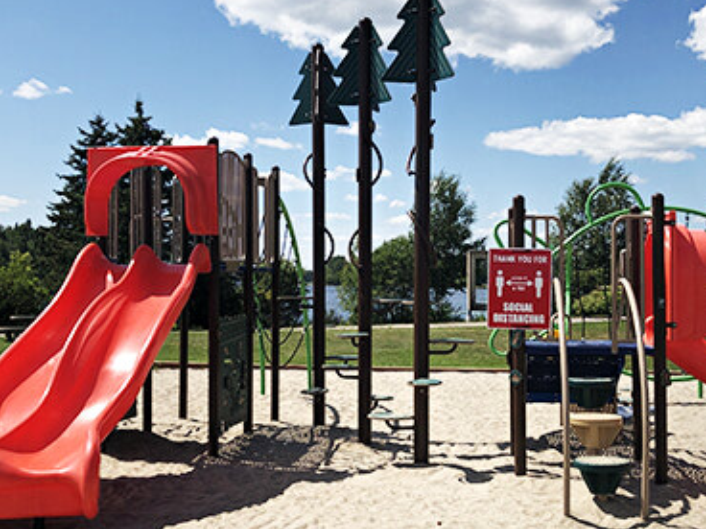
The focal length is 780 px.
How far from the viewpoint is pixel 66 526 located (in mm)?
5798

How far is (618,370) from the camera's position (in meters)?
7.38

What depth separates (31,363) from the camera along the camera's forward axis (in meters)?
6.84

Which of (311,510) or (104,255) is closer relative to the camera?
(311,510)

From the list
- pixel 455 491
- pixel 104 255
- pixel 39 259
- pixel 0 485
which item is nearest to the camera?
pixel 0 485

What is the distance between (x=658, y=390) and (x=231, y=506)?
3727 mm

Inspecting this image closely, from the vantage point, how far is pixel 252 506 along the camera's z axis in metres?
6.30

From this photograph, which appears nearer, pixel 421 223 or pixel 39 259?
pixel 421 223

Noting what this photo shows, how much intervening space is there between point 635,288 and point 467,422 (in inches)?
126

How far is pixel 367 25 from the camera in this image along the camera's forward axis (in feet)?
28.3

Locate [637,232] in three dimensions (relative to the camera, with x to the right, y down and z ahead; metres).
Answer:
(2.63, -0.29, 7.14)

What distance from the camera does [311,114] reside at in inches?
370

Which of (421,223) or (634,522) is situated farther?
(421,223)

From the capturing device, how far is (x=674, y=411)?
35.8 feet

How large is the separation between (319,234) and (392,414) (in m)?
2.29

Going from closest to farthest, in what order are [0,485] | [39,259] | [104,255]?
[0,485]
[104,255]
[39,259]

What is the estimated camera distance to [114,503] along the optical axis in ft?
21.3

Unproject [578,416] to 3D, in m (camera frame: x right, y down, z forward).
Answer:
(1.91, 1.29, 6.53)

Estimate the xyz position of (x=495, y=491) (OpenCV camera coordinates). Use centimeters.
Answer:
(121, 193, 655)

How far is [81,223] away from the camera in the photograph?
40431mm

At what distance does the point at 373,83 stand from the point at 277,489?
14.9 feet

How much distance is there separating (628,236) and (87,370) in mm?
5008

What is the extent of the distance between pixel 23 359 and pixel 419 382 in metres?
3.55
